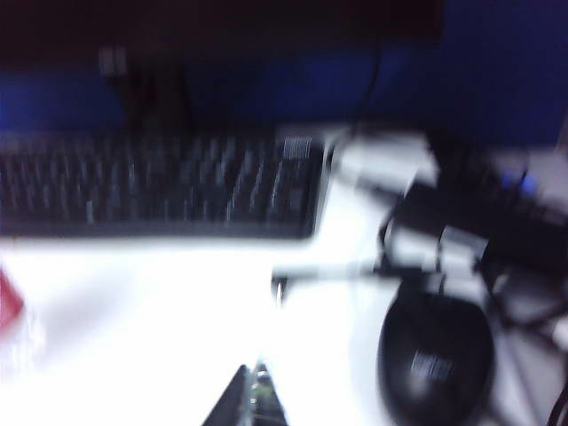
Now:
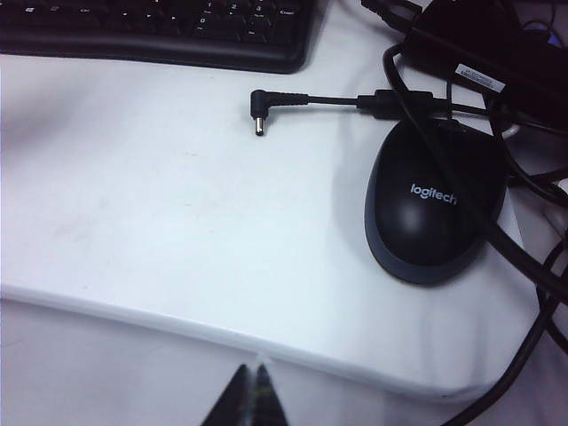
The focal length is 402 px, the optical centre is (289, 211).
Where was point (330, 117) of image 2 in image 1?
[341, 279]
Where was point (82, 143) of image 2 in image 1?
[131, 320]
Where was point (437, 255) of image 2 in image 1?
[444, 423]
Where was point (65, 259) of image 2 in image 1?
out of view
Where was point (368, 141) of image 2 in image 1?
[375, 302]
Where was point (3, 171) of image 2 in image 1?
[64, 352]
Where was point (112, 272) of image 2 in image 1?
out of view
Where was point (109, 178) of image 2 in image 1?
[154, 354]
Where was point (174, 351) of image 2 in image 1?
out of view
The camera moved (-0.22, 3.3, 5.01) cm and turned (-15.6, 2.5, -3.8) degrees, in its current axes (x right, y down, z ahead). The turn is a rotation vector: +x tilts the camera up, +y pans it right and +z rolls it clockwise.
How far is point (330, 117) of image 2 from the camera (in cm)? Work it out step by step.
Match in image 1: (341, 279)
Lens distortion: small
Without the rotation = (341, 279) rotated by (15.6, -2.5, 3.8) degrees = (322, 171)
Parallax in y = 171 − 117 = 54 px
Pixels from centre = 171 − 211 = -40 px
Depth = (focal length × move down − pixels from centre × move ahead) ÷ parallax = (402 × 3.3 − (-40) × 5.01) ÷ 54 = (1326.6 − (-200.4)) ÷ 54 = 1527 ÷ 54 = 28.3 cm
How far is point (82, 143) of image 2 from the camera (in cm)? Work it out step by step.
Match in image 1: (131, 320)
Lens distortion: small
Without the rotation = (131, 320) rotated by (15.6, -2.5, 3.8) degrees = (113, 198)
Parallax in y = 198 − 143 = 55 px
Pixels from centre = 198 − 211 = -13 px
Depth = (focal length × move down − pixels from centre × move ahead) ÷ parallax = (402 × 3.3 − (-13) × 5.01) ÷ 55 = (1326.6 − (-65.13)) ÷ 55 = 1391.73 ÷ 55 = 25.3 cm
